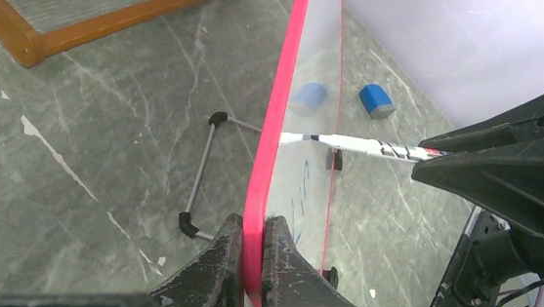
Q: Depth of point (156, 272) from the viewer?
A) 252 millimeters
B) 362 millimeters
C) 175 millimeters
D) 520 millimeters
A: B) 362 millimeters
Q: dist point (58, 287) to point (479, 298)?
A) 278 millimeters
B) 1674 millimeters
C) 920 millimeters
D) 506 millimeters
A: D) 506 millimeters
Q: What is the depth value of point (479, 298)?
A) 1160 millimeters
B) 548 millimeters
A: B) 548 millimeters
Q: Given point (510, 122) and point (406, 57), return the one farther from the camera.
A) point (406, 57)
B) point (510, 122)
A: A) point (406, 57)
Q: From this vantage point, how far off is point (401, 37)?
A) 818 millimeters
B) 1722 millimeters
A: A) 818 millimeters
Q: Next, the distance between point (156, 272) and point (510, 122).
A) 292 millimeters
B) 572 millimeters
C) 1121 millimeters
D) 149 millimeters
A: A) 292 millimeters
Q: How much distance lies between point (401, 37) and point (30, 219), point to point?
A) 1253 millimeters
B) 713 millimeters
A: B) 713 millimeters
